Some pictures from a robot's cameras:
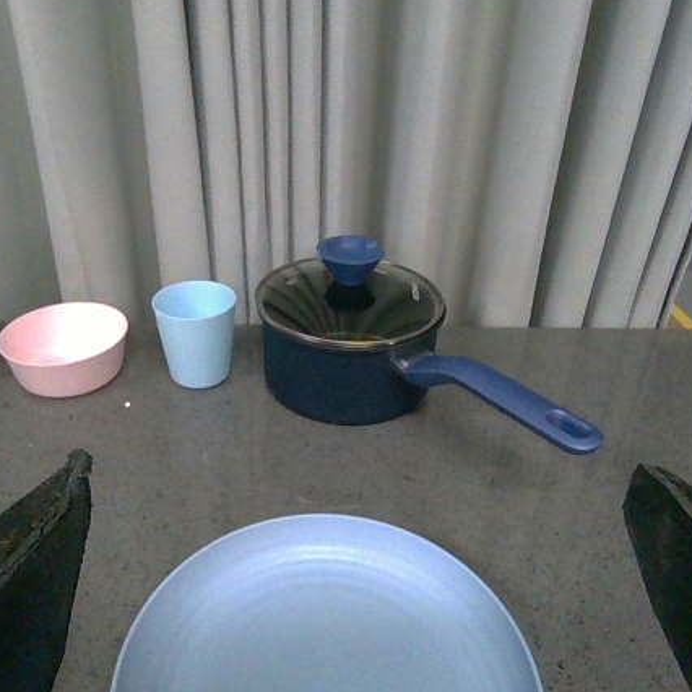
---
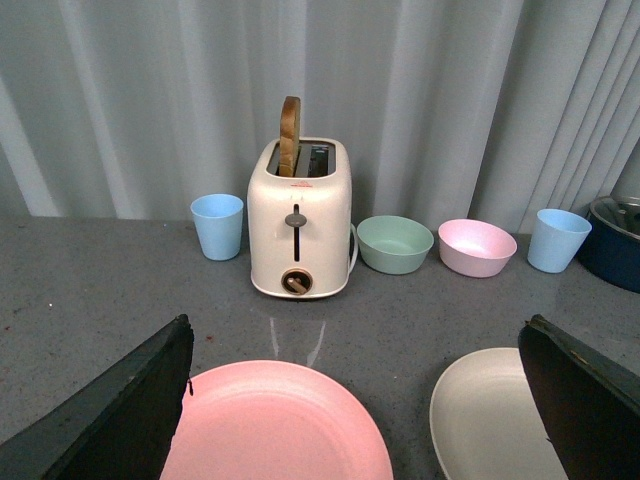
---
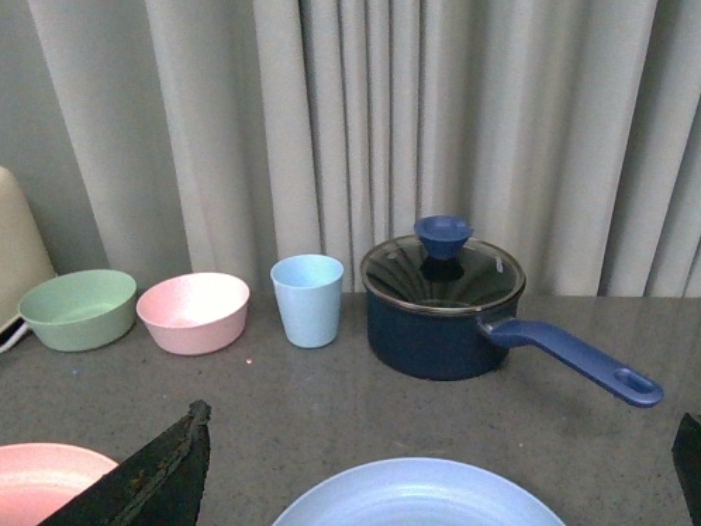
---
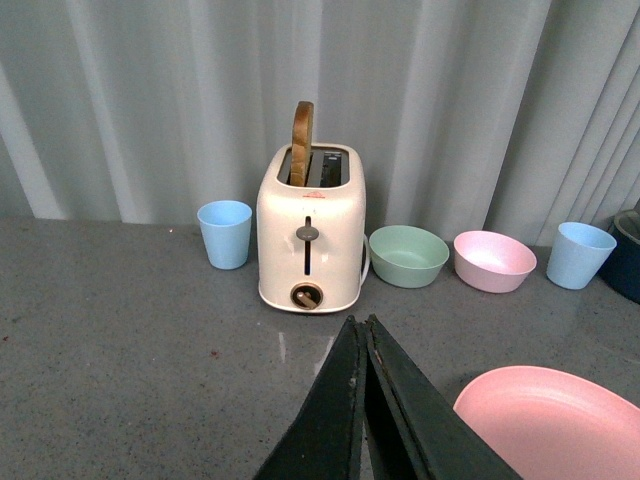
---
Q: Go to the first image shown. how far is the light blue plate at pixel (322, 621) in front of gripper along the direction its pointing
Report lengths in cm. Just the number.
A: 17.0
